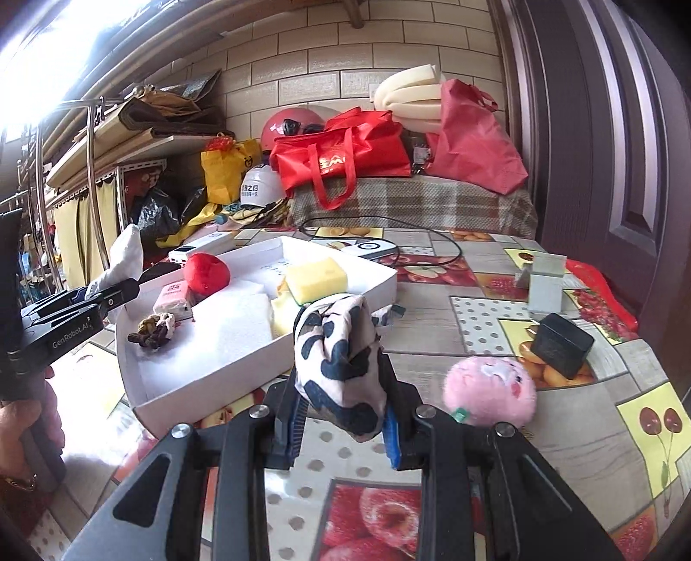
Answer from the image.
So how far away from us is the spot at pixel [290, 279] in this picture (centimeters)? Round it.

27 centimeters, roughly.

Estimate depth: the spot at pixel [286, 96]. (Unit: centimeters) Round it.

It's 88 centimeters away.

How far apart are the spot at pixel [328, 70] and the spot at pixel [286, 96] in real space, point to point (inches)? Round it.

About 8 inches apart.

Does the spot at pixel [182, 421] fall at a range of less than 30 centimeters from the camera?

Yes.

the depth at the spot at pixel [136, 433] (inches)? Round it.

Its depth is about 6 inches.

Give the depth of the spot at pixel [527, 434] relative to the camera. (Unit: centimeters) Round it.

14 centimeters, roughly.

